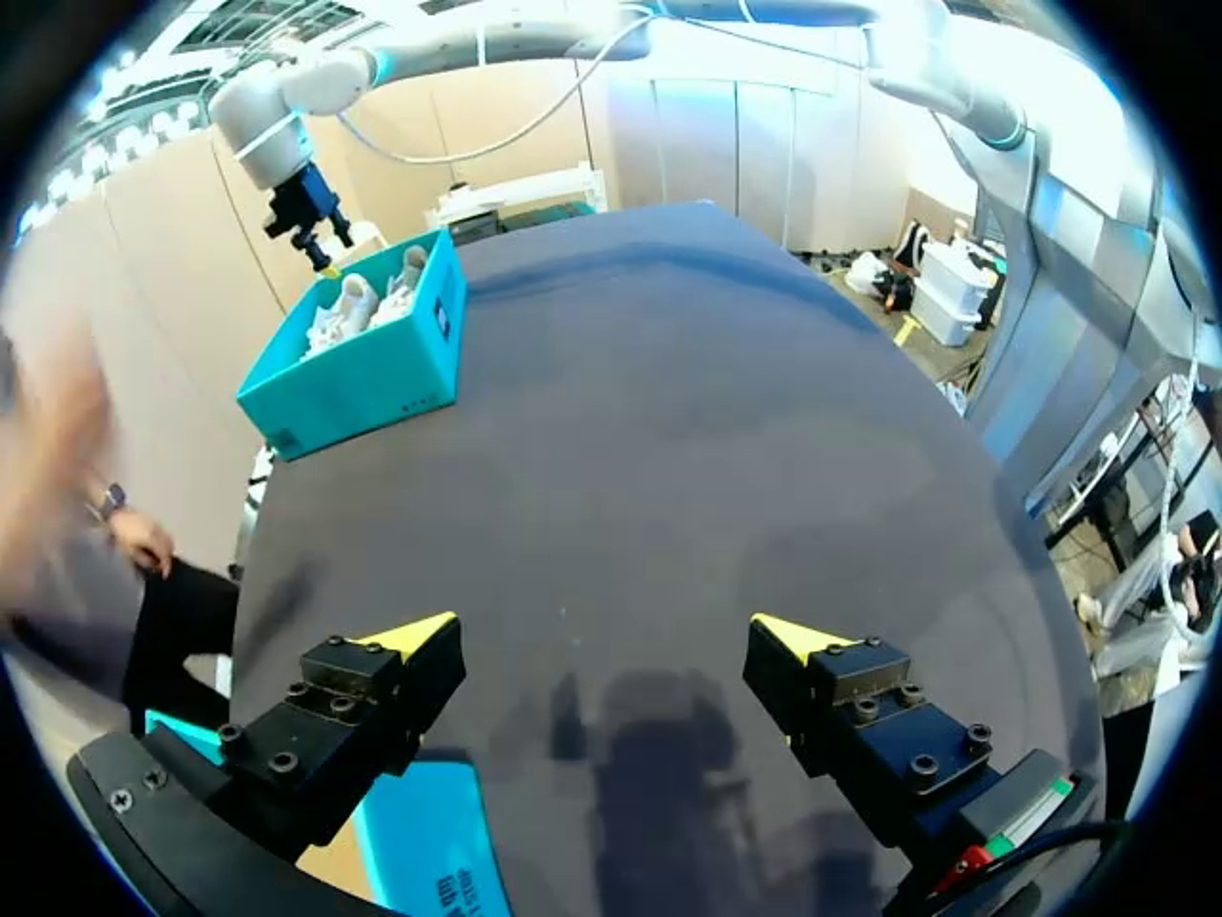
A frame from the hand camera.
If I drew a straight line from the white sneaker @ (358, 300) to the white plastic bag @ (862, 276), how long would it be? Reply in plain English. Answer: About 258.7 centimetres apart.
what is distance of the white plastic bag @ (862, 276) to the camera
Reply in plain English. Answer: Around 192.3 centimetres.
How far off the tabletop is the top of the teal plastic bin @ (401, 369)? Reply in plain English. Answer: It reaches 13.7 centimetres.
